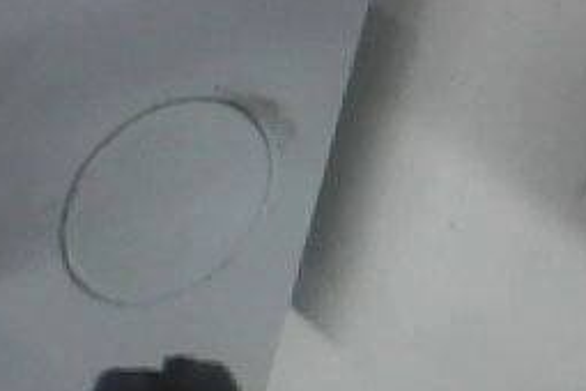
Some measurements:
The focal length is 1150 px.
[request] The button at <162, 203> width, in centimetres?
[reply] 3.4
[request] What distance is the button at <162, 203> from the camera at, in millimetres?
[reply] 162
